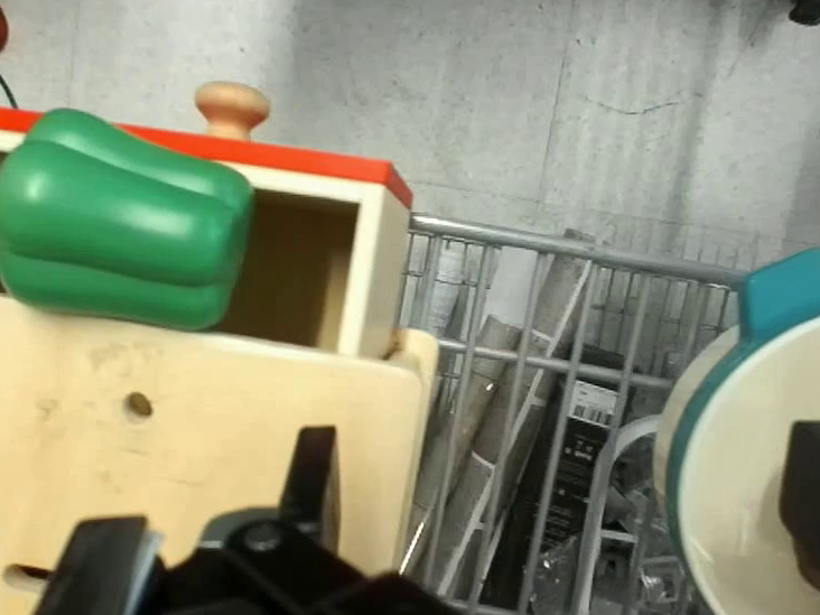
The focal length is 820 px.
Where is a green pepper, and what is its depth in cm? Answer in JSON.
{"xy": [118, 213], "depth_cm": 18.8}
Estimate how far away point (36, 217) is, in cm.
18.6
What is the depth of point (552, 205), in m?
0.987
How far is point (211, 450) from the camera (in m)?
0.212
